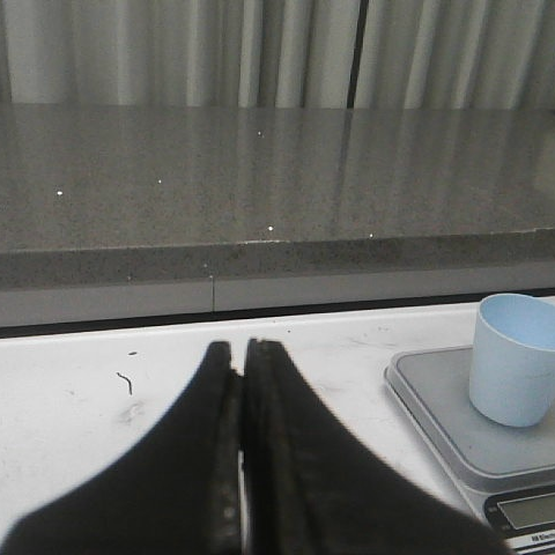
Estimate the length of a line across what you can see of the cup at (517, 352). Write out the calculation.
Real size ≈ 10.2 cm
Opposite edges: (486, 415), (544, 300)
Size in the image = √((544 - 486)² + (415 - 300)²) = 129 px
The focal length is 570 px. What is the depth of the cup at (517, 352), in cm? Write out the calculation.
Depth = focal length · real size / size in the image = 570 · 10.2 / 129 = 45.1 cm
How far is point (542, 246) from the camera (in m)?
0.67
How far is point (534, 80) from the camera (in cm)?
129.3
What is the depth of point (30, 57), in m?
1.07
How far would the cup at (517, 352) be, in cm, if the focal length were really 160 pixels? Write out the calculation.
Depth = focal length · real size / size in the image = 160 · 10.2 / 129 = 12.7 cm
